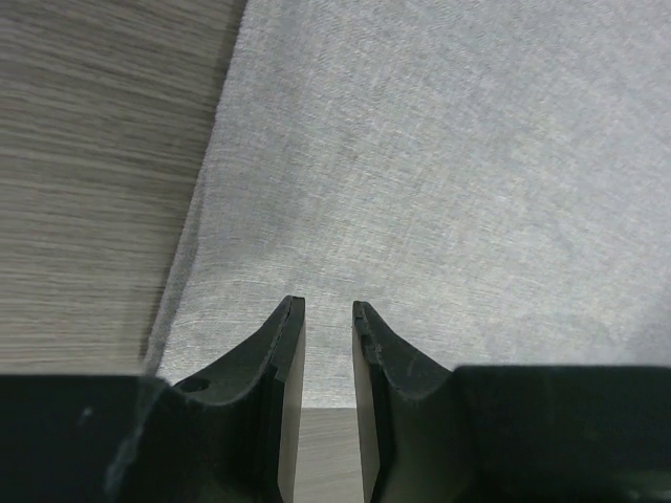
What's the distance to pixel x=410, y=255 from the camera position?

20.7 centimetres.

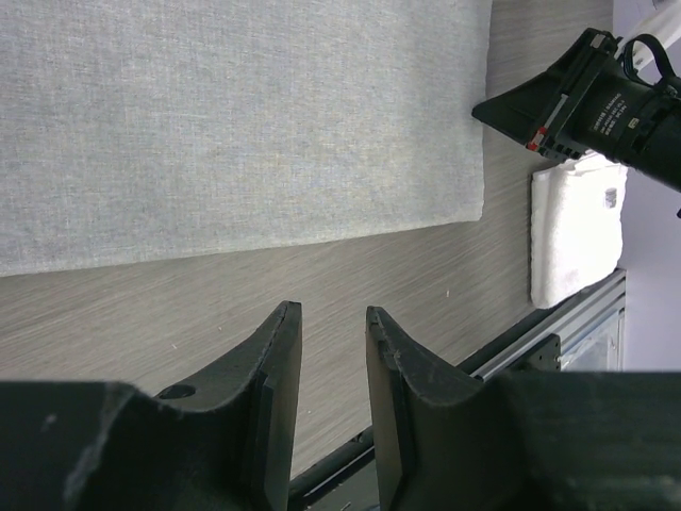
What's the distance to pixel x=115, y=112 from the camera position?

25.4 centimetres.

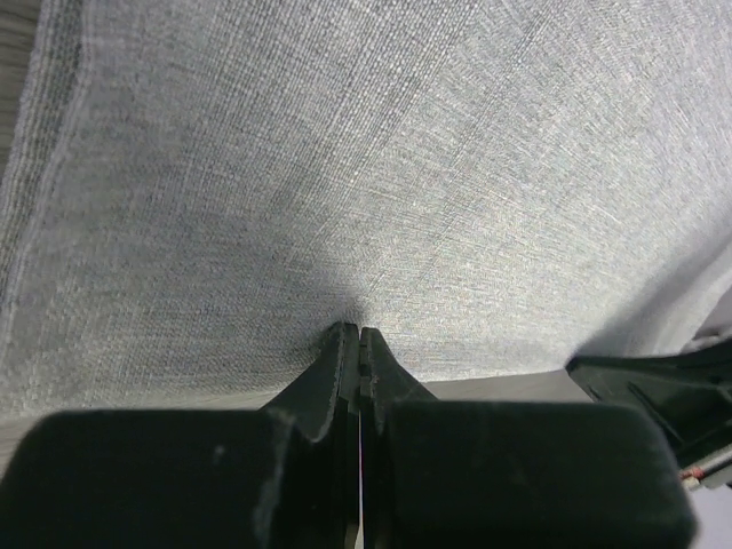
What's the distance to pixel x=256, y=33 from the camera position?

8.2 centimetres.

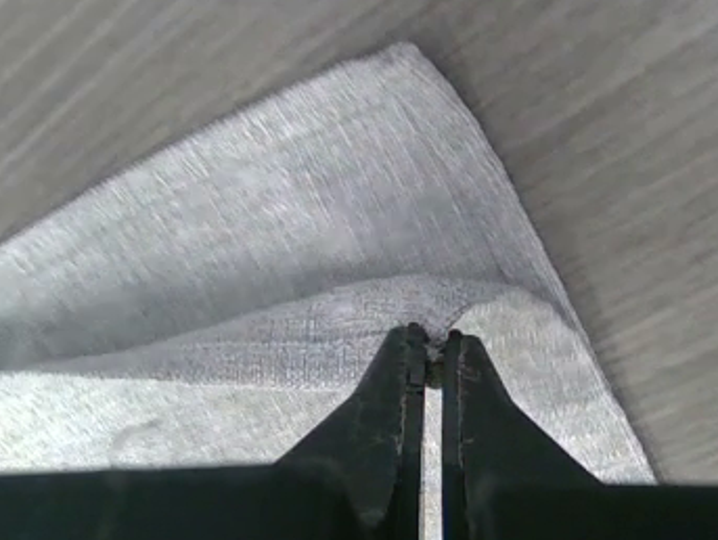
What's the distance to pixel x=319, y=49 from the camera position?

16.9 centimetres.

